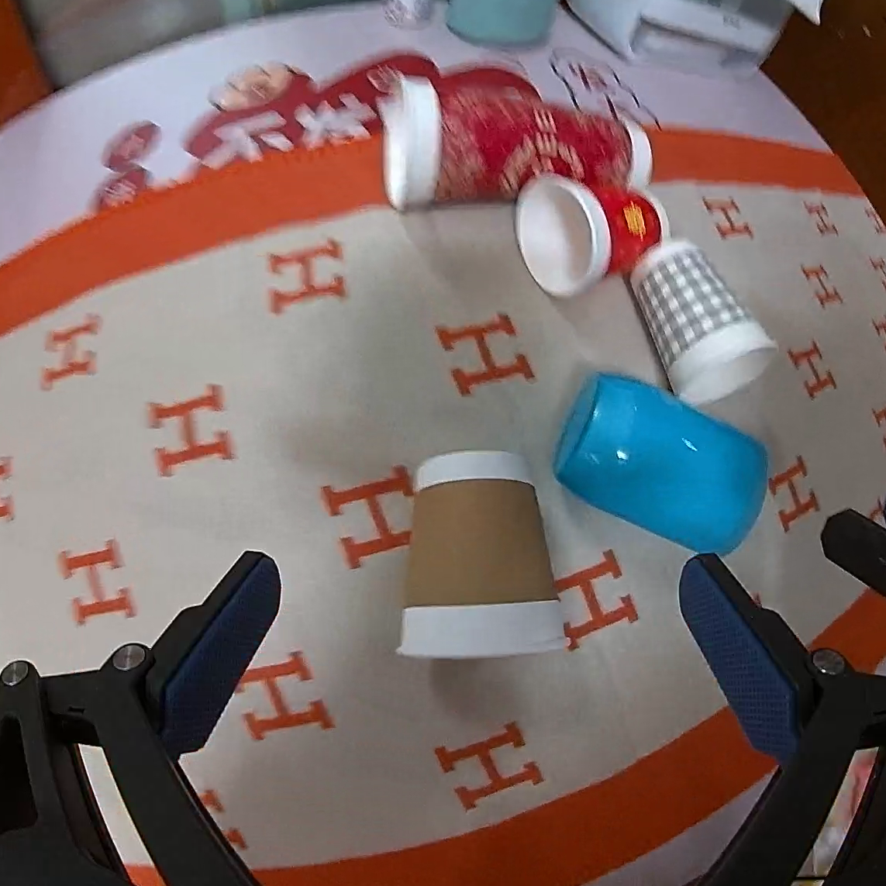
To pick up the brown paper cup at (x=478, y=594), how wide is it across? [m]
~0.059 metres
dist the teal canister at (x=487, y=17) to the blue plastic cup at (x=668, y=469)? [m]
~0.466 metres
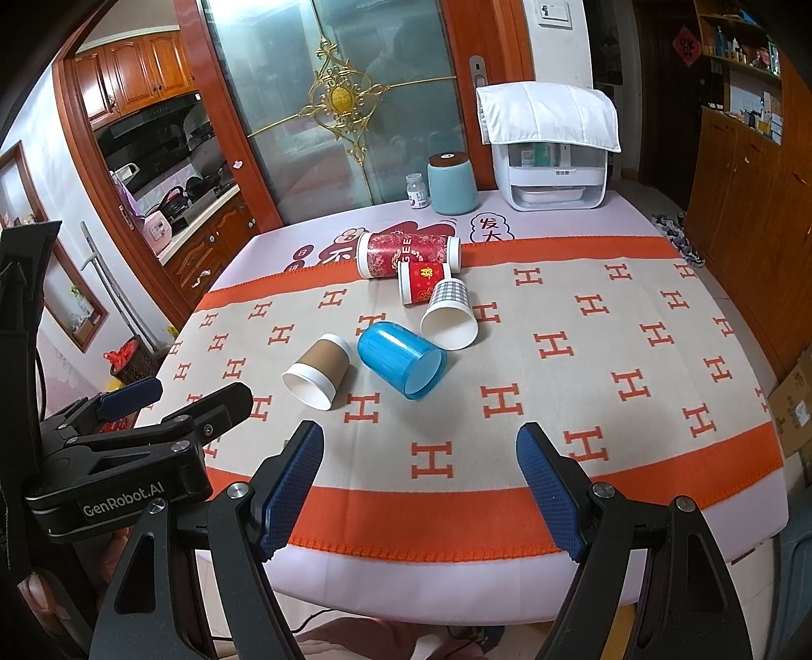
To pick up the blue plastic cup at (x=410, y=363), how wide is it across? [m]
~0.068 metres
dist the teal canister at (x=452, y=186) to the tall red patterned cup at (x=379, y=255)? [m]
~0.284 metres
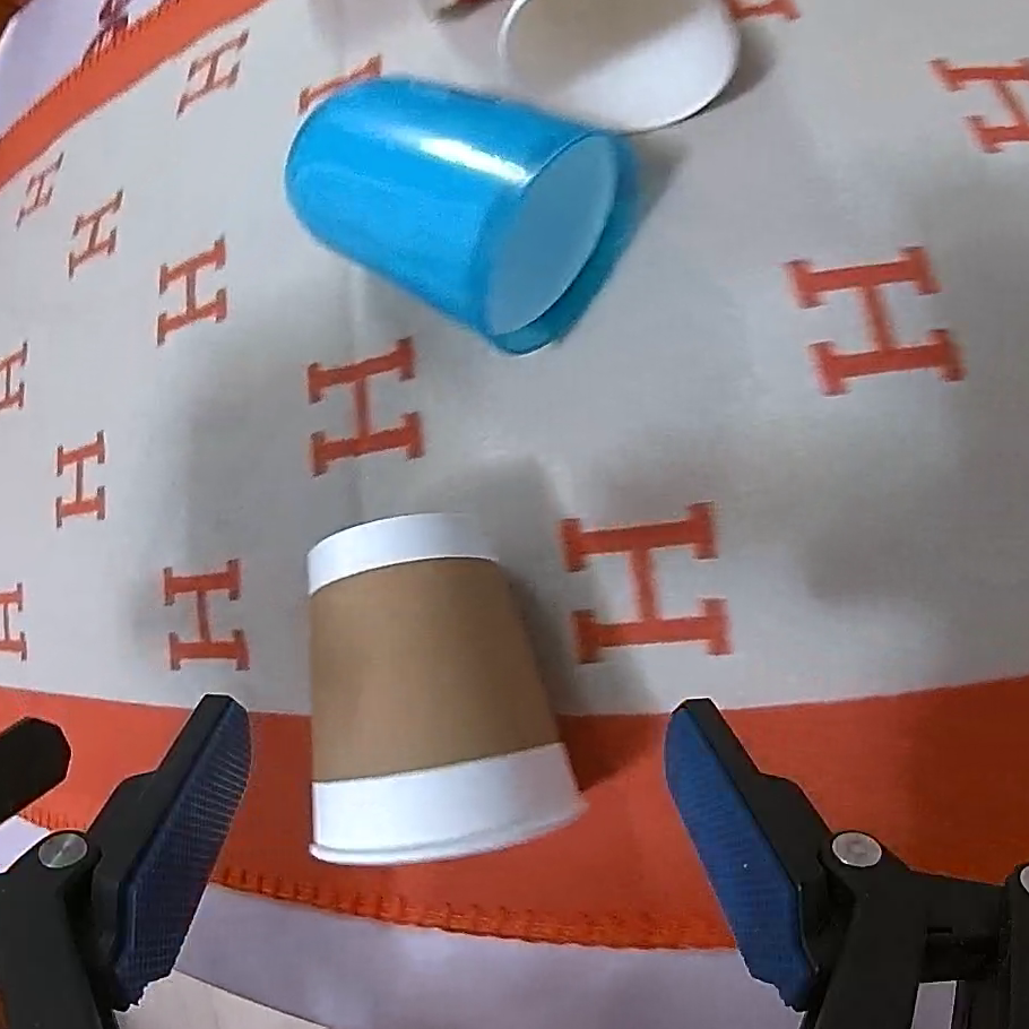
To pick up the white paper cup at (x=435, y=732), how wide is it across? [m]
~0.060 metres
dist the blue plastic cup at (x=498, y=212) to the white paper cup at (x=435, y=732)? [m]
~0.131 metres
